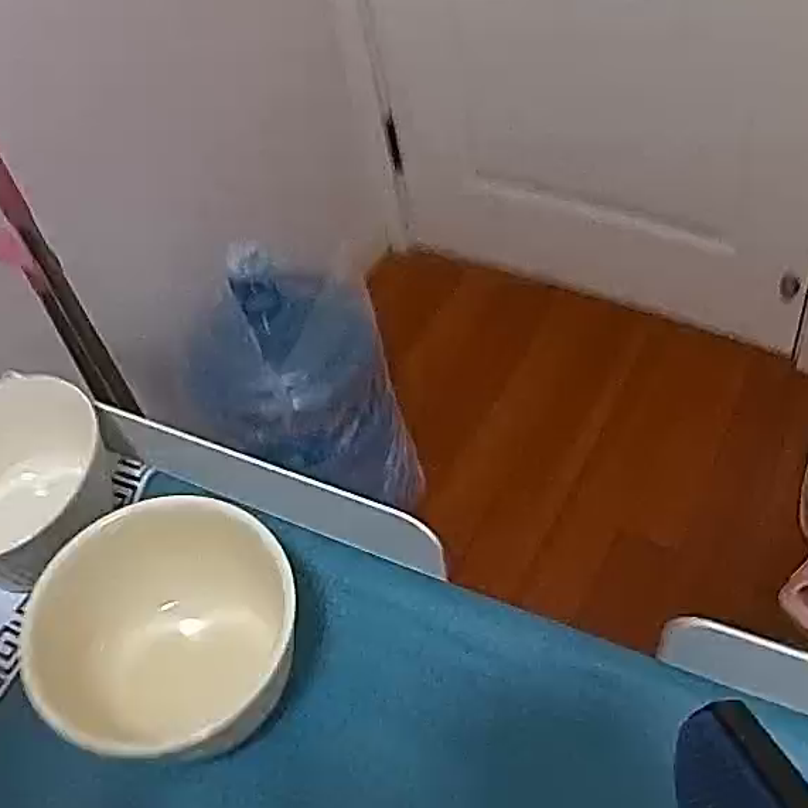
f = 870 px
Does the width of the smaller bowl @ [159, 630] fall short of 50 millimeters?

No.

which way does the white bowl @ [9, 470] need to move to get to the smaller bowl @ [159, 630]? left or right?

Right.

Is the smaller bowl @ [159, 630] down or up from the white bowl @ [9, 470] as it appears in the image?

Down.

